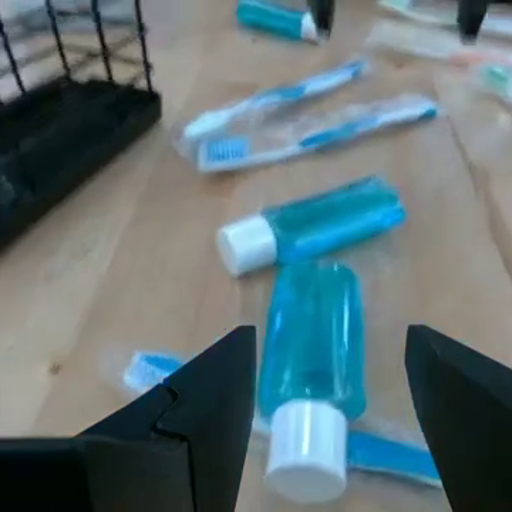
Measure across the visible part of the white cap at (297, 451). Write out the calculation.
Real size: about 2.1 cm
Endpoints: (270, 451), (344, 451)
Size in the image = 344 - 270 = 74 px
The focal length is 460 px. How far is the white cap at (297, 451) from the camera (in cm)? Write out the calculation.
Depth = focal length * real size / size in the image = 460 * 2.1 / 74 = 13.1 cm
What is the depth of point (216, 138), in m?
0.274
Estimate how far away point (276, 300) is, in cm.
17.7
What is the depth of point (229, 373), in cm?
7.9
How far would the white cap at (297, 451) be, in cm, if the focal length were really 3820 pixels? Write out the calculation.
Depth = focal length * real size / size in the image = 3820 * 2.1 / 74 = 108.4 cm
